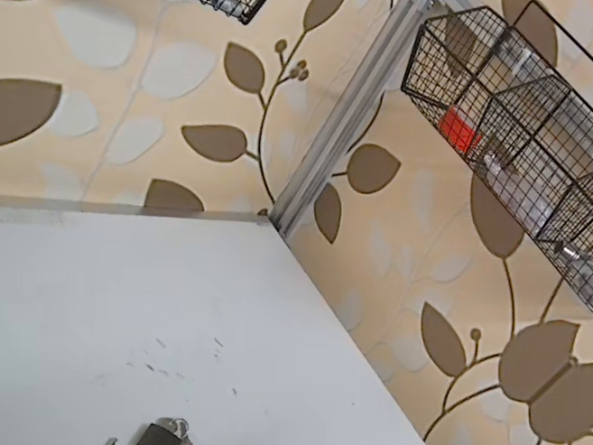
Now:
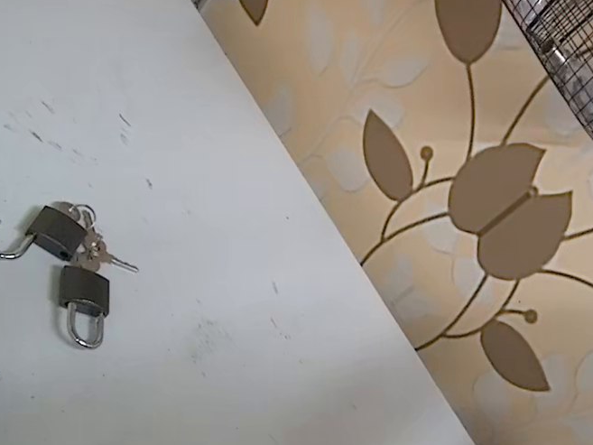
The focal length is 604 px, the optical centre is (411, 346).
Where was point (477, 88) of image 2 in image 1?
[513, 277]
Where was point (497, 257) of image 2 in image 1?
[547, 423]
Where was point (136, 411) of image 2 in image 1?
out of view
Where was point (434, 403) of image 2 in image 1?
out of view
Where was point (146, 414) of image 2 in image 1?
out of view
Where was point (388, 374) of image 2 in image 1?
out of view
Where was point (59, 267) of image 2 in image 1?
out of view
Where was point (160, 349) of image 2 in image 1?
out of view
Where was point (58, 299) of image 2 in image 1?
out of view
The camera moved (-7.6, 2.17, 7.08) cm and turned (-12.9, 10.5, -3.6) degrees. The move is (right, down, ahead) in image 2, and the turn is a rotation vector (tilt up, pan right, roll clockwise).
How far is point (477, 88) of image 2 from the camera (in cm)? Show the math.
Same point in image 1: (513, 277)
Lens distortion: small, but non-square pixels can throw off triangulation
Depth ≈ 71.5 cm
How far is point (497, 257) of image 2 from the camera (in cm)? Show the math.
Same point in image 1: (547, 423)
Lens distortion: small
With the camera's turn undone = (547, 423) rotated by (12.9, -10.5, 3.6) degrees = (433, 291)
Shift in x = 433 - 497 = -64 px
Pixels from centre = 433 - 411 = 22 px
Depth = (focal length * move right - pixels from centre * move ahead) / shift = (604 * (-7.6) - 22 * 7.08) / (-64) = (-4590.4 - 155.76) / (-64) = -4746.16 / (-64) = 74.2 cm
